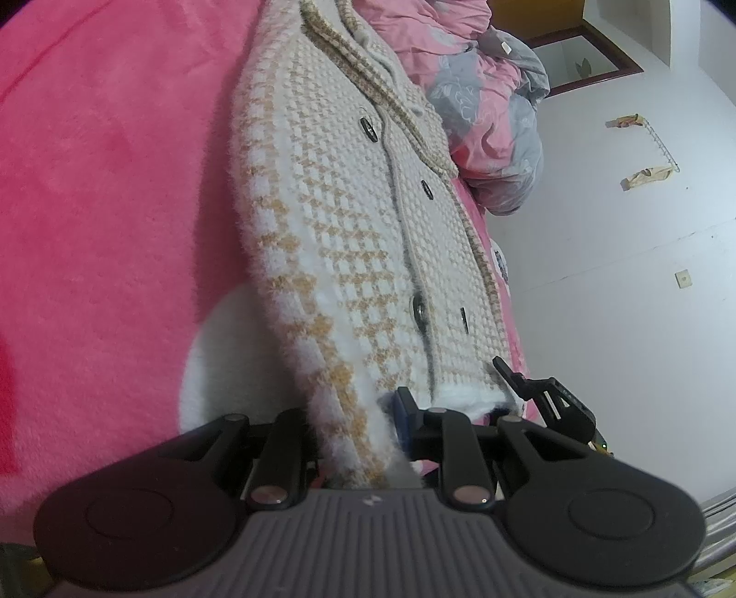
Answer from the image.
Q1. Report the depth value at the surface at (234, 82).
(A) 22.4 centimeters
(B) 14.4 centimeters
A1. (B)

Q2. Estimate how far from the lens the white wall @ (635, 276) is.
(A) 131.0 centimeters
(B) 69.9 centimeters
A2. (A)

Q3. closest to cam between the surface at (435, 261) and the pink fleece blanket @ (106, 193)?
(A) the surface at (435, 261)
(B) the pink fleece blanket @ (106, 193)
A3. (B)

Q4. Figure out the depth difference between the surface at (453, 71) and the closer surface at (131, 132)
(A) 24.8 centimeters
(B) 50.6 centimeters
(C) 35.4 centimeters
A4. (B)

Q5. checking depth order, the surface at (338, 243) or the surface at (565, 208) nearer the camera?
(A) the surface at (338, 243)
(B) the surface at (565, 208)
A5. (A)

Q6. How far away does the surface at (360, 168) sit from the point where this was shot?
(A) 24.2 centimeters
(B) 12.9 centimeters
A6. (A)

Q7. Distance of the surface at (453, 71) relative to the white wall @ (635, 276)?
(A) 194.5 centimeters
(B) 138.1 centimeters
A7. (B)

